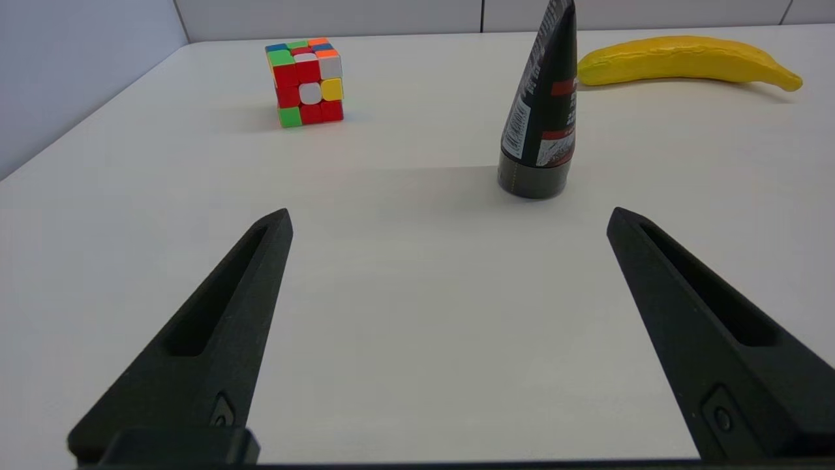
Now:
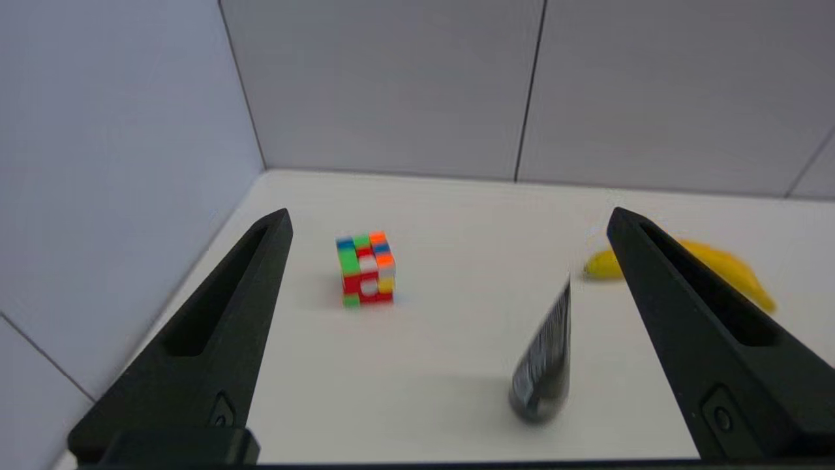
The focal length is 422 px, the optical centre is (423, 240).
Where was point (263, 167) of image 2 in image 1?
[187, 40]
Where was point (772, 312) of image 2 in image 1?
[796, 91]
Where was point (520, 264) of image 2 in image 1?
[495, 85]
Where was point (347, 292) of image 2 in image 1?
[283, 106]
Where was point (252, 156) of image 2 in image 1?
[168, 18]
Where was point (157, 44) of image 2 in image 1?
out of view
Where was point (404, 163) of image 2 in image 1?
[352, 20]
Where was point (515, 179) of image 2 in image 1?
[481, 31]
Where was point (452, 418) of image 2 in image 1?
[426, 203]
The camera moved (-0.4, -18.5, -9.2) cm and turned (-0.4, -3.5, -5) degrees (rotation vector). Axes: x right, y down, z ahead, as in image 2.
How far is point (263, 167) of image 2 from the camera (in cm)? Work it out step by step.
In image 1: (187, 40)
Lens distortion: small
Corrected for the turn = (187, 40) rotated by (0.4, 3.5, 5) degrees = (237, 24)
Shift in y = 24 - 167 = -143 px
Pixels from centre = 24 - 240 = -216 px
Depth = (focal length × move down - pixels from centre × move ahead) / shift = (422 × (-18.5) - (-216) × (-9.2)) / (-143) = (-7807 - 1987.2) / (-143) = -9794.2 / (-143) = 68.5 cm
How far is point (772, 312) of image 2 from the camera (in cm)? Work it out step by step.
In image 1: (796, 91)
Lens distortion: small
Corrected for the turn = (796, 91) rotated by (0.4, 3.5, 5) degrees = (858, 115)
Shift in y = 115 - 312 = -197 px
Pixels from centre = 115 - 240 = -125 px
Depth = (focal length × move down - pixels from centre × move ahead) / shift = (422 × (-18.5) - (-125) × (-9.2)) / (-197) = (-7807 - 1150) / (-197) = -8957 / (-197) = 45.5 cm
